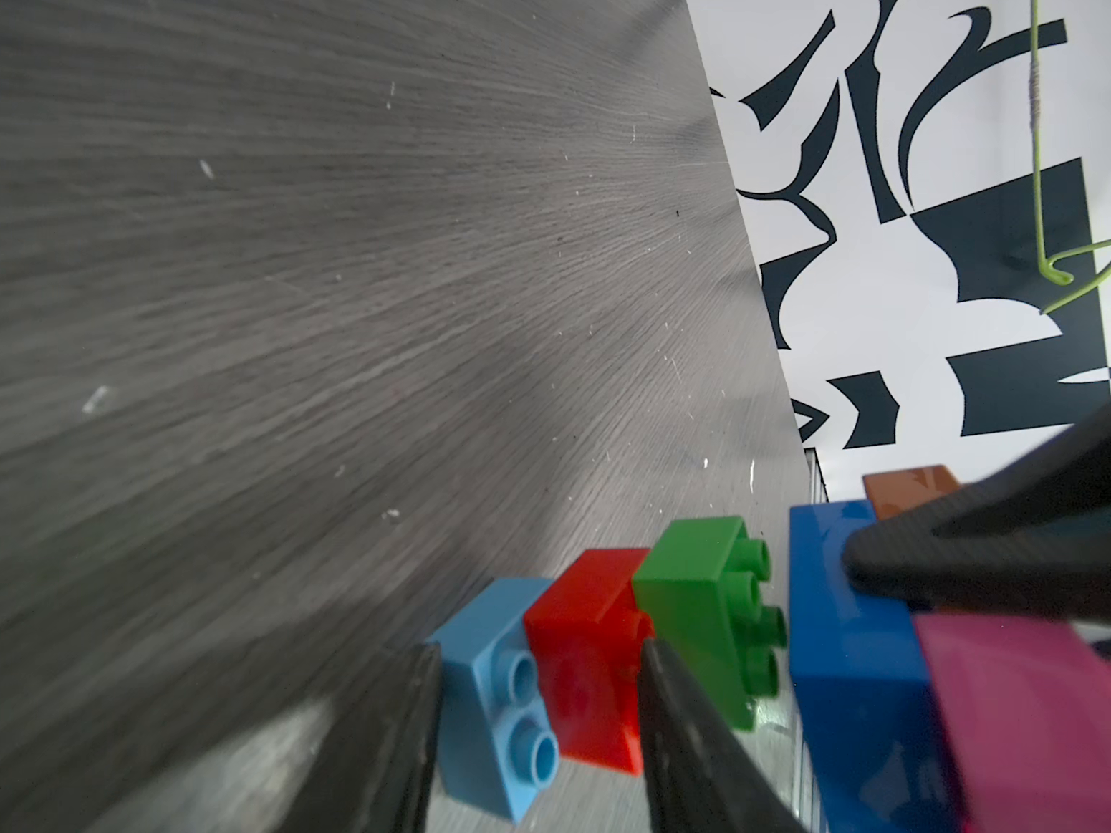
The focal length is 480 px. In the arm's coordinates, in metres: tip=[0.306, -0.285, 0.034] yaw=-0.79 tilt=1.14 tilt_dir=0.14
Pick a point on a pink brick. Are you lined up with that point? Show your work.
Pink brick: pixel (1049, 717)
Spot straight below the gripper: (523, 676)
Error right in the image: about 0.001 m
Error up in the image: about 0.001 m
Image right, in the arm's axes = (cos(yaw), sin(yaw)) = (cos(-0.79), sin(-0.79)) = (0.704, -0.710)
Image up, in the arm's axes = (-sin(yaw), cos(yaw)) = (0.710, 0.704)
Move = error right * image right + error up * image up = 0.001 * (0.704, -0.710) + 0.001 * (0.710, 0.704) = (0.001, 0.000) m
New position = tip + move = (0.306, -0.285) + (0.001, 0.000) = (0.307, -0.285) m
Distance to move = sqrt(0.001^2 + 0.000^2) = 0.001 m
Lined up (within 0.02 m)? 0.001 < 0.02, so yes
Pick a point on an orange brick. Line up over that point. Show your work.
Orange brick: pixel (907, 488)
Spot straight below the gripper: (523, 676)
Error right in the image: about 0.056 m
Error up in the image: about 0.035 m
Image right, in the arm's axes = (cos(yaw), sin(yaw)) = (cos(-0.79), sin(-0.79)) = (0.704, -0.710)
Image up, in the arm's axes = (-sin(yaw), cos(yaw)) = (0.710, 0.704)
Move = error right * image right + error up * image up = 0.056 * (0.704, -0.710) + 0.035 * (0.710, 0.704) = (0.064, -0.015) m
New position = tip + move = (0.306, -0.285) + (0.064, -0.015) = (0.370, -0.300) m
Distance to move = sqrt(0.064^2 + (-0.015)^2) = 0.066 m
Already lined up (within 0.02 m)? 0.066 >= 0.02, so no
